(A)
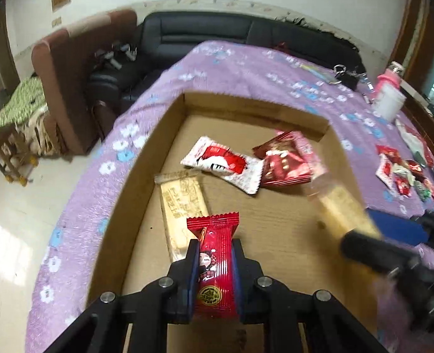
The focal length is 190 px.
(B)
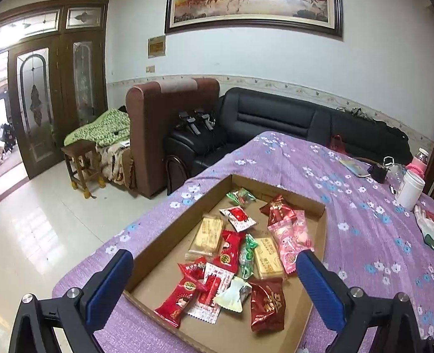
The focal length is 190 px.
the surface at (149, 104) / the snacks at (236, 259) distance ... 120.7 centimetres
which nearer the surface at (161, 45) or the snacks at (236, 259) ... The snacks at (236, 259)
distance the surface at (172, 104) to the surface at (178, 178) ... 57.6 centimetres
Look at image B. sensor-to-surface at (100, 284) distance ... 6.4 centimetres
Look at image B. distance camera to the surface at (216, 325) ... 16.8 centimetres
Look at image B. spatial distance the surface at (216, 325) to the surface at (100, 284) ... 16.6 centimetres
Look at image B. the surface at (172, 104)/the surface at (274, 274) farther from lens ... The surface at (172, 104)
